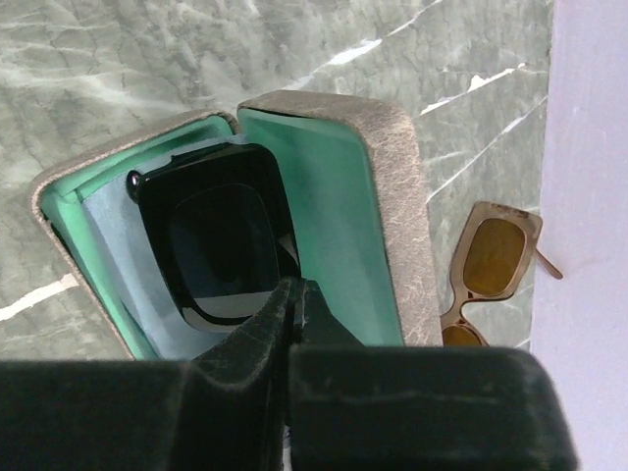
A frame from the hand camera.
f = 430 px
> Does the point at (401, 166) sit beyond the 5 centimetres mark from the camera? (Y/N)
Y
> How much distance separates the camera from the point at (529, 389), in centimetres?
The depth is 3.2 centimetres.
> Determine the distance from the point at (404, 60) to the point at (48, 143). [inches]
That's roughly 6.3 inches.
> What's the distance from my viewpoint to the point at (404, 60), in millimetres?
Approximately 208 millimetres.
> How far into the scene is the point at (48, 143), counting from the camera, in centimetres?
Roughly 12.6 centimetres.
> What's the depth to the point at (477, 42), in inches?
Somewhere near 9.5 inches.
